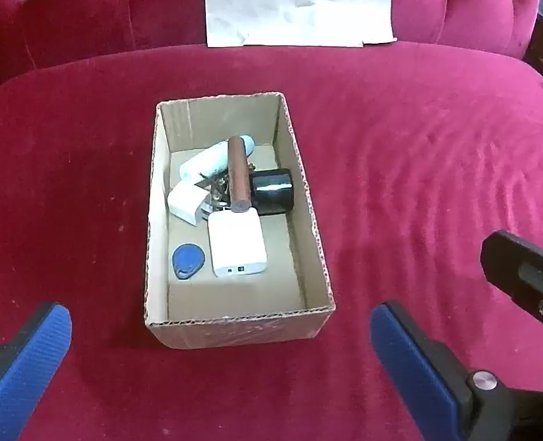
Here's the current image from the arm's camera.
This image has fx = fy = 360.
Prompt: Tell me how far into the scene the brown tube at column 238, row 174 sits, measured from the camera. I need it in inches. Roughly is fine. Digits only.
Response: 12

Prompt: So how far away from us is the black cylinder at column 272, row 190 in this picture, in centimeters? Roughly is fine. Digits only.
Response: 31

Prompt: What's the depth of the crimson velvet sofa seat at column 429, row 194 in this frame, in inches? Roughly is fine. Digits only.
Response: 14

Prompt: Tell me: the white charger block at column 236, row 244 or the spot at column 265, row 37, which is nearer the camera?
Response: white charger block at column 236, row 244

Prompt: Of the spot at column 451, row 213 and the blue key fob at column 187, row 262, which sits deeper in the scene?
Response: spot at column 451, row 213

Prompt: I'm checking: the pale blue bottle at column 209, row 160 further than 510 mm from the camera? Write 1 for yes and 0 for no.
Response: 0

